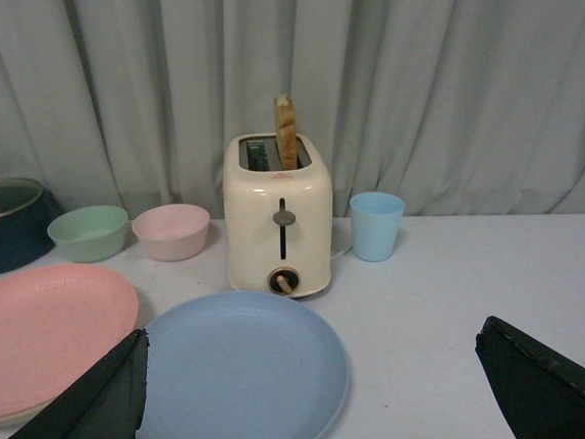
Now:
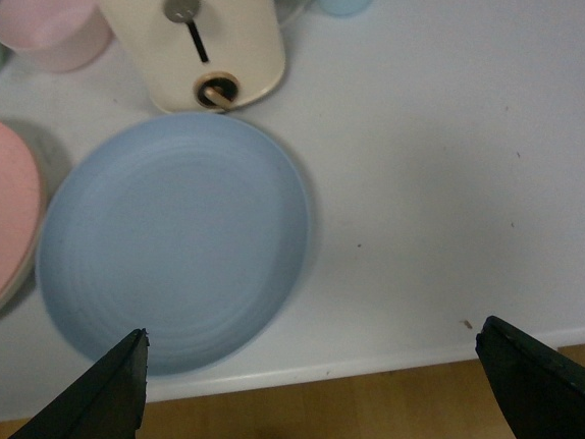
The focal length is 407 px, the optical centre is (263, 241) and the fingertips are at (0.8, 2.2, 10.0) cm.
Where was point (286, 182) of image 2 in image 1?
[329, 352]
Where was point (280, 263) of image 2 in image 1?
[318, 407]
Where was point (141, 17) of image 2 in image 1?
[253, 221]
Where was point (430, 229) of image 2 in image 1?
[447, 403]
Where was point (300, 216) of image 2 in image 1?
[338, 377]
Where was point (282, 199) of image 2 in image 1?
[325, 360]
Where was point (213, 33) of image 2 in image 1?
[294, 240]
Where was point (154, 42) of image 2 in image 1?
[253, 239]
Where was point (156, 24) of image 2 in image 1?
[261, 227]
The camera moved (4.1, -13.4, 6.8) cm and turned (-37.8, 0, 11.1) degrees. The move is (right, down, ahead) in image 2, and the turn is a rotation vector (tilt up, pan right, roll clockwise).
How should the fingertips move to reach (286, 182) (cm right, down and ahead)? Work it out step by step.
In image 1: (329, 352)
Lens distortion: small
With the camera's turn undone = (329, 352) rotated by (37.8, 0, -11.1) degrees = (326, 57)
Disparity in y = 57 − 182 = -125 px
Pixels from centre = 57 − 241 = -184 px
Depth = (focal length × move down − pixels from centre × move ahead) ÷ disparity = (407 × (-13.4) − (-184) × 6.8) ÷ (-125) = (-5453.8 − (-1251.2)) ÷ (-125) = -4202.6 ÷ (-125) = 33.6 cm
Right of the camera = (x − centre x) × depth ÷ focal length = (286 − 263) × 33.6 ÷ 407 = 1.9 cm
Down from the camera = (y − centre y) × depth ÷ focal length = (182 − 241) × 33.6 ÷ 407 = -4.9 cm
Offset = (right, down, depth) − fingertips = (1.9, -4.9, 33.6) − (0.8, 2.2, 10.0) = (1.1, -7.1, 23.6) cm
Would the fingertips close on that exact spot? no
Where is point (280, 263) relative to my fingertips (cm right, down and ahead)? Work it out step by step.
In image 1: (318, 407)
Lens distortion: small
With the camera's turn undone = (318, 407) rotated by (37.8, 0, -11.1) degrees = (320, 115)
Disparity in y = 115 − 263 = -148 px
Pixels from centre = 115 − 241 = -126 px
Depth = (focal length × move down − pixels from centre × move ahead) ÷ disparity = (407 × (-13.4) − (-126) × 6.8) ÷ (-148) = (-5453.8 − (-856.8)) ÷ (-148) = -4597 ÷ (-148) = 31.1 cm
Right of the camera = (x − centre x) × depth ÷ focal length = (280 − 263) × 31.1 ÷ 407 = 1.3 cm
Down from the camera = (y − centre y) × depth ÷ focal length = (263 − 241) × 31.1 ÷ 407 = 1.7 cm
Offset = (right, down, depth) − fingertips = (1.3, 1.7, 31.1) − (0.8, 2.2, 10.0) = (0.5, -0.5, 21.1) cm
Would the fingertips close on that exact spot? no
